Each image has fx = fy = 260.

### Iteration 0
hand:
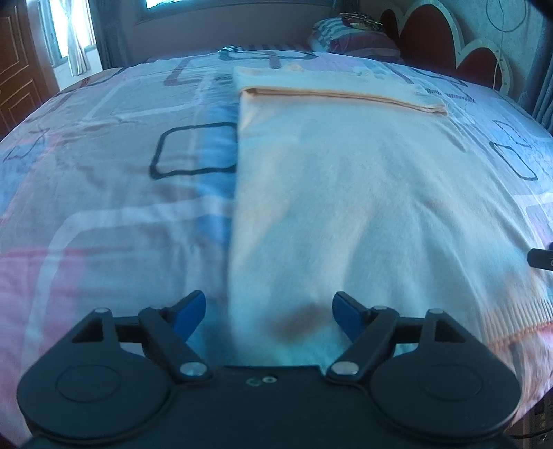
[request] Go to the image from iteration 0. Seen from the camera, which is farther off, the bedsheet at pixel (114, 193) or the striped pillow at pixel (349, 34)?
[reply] the striped pillow

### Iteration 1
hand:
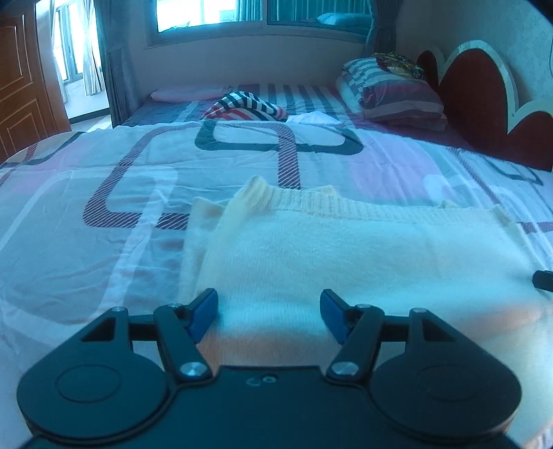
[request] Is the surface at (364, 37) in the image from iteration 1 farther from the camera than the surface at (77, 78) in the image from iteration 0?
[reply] no
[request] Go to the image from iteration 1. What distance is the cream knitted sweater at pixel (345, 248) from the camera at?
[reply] 203 millimeters
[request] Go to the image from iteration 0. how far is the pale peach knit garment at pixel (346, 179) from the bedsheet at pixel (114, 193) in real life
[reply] 235 millimeters
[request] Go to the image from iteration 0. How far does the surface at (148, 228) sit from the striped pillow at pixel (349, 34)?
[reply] 1671 millimeters
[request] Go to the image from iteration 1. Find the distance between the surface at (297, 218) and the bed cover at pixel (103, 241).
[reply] 192 millimeters
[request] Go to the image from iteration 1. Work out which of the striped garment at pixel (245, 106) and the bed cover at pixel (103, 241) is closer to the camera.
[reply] the bed cover
